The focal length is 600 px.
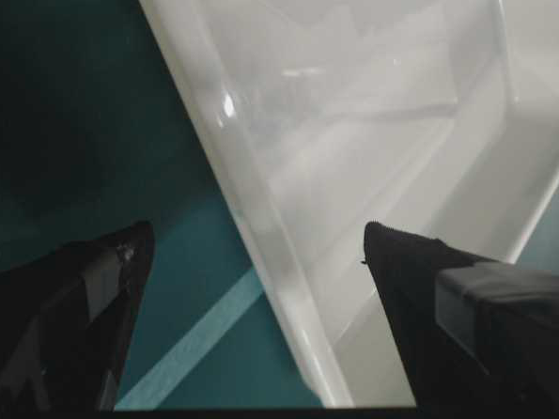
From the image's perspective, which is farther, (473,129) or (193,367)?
(473,129)

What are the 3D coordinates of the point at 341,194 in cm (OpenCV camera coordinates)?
(2.6, -0.6, 25.1)

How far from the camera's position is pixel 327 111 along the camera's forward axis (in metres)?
0.239

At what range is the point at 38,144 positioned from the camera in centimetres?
15.1

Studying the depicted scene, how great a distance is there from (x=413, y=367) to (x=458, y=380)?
0.79 inches

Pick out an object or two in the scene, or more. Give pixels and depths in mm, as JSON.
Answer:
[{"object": "white case", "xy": [375, 124], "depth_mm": 266}, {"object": "teal cloth", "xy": [66, 96], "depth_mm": 156}]

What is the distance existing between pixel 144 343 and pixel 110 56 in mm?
84

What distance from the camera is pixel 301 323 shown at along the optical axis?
184 mm

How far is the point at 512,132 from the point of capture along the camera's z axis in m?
0.364

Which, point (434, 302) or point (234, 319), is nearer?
point (434, 302)

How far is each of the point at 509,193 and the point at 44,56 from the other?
0.846 ft

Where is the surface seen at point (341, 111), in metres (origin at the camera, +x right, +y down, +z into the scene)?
(0.025, -0.040, 0.246)

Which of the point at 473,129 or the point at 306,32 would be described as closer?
the point at 306,32

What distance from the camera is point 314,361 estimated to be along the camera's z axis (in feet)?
0.622

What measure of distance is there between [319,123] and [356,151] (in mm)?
29

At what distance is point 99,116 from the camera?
0.163 m

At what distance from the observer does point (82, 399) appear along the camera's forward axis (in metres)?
0.118

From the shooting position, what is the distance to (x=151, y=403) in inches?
7.23
